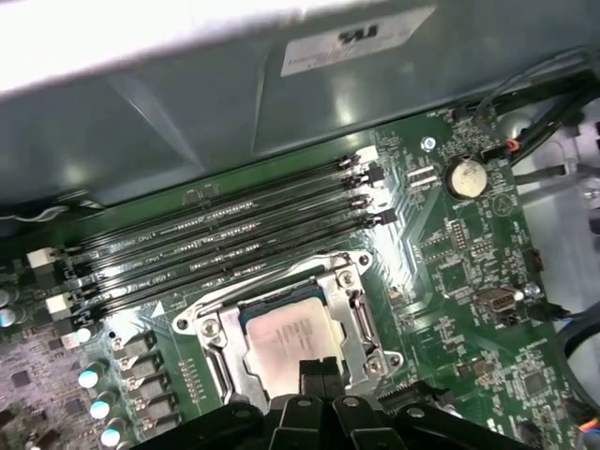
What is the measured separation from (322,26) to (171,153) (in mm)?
76

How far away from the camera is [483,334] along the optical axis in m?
0.202

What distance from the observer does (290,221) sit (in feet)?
0.597

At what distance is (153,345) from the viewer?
6.89 inches

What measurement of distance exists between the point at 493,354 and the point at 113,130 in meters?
0.212

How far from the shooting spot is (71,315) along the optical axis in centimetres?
15.5

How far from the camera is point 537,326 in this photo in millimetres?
208

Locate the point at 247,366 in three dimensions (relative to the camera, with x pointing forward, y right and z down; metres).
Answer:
(0.177, -0.024, 0.065)

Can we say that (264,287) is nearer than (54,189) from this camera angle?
No

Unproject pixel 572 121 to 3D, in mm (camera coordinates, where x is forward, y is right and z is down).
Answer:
(225, 167, -66)

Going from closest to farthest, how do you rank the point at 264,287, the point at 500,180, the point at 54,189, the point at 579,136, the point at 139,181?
the point at 54,189 < the point at 139,181 < the point at 264,287 < the point at 500,180 < the point at 579,136

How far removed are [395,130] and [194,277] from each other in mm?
125

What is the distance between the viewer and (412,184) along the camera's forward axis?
194 millimetres

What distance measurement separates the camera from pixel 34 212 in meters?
0.142

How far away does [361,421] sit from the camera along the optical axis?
0.320 feet

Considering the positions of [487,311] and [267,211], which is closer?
[267,211]

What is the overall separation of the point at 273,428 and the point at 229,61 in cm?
8.7
